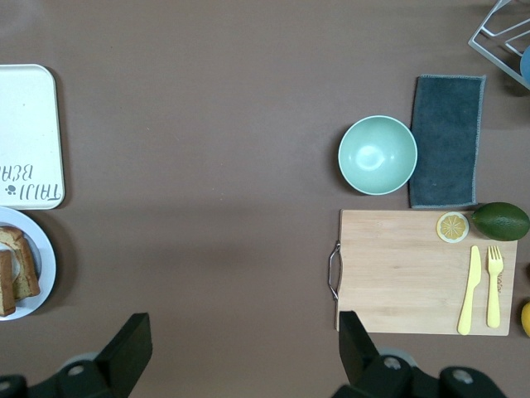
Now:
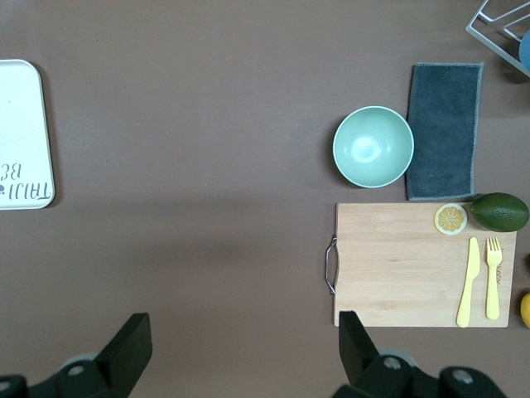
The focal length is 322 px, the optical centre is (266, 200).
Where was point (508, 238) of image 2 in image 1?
[509, 247]
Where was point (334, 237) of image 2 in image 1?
[338, 243]
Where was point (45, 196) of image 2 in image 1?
[55, 197]
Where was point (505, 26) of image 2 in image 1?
[507, 41]
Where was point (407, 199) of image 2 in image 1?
[409, 207]
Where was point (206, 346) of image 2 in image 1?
[209, 348]
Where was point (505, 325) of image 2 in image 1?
[506, 333]
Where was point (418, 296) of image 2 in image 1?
[420, 303]
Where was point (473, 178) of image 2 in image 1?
[474, 187]
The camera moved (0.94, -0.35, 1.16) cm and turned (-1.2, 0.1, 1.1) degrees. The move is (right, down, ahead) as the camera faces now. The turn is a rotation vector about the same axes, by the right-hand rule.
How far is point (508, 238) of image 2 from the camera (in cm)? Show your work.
Same point in image 1: (509, 247)
Lens distortion: small
Without the rotation = (509, 247) rotated by (1.2, -0.1, -1.1) degrees = (508, 235)
Parallax in y = 235 − 238 = -3 px, too small to triangulate
Depth ≈ 58.4 cm
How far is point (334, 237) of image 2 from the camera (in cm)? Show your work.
Same point in image 1: (338, 243)
Lens distortion: small
Without the rotation = (338, 243) rotated by (1.2, -0.1, -1.1) degrees = (338, 235)
Parallax in x = 338 − 334 = 4 px, too small to triangulate
Depth ≈ 59.0 cm
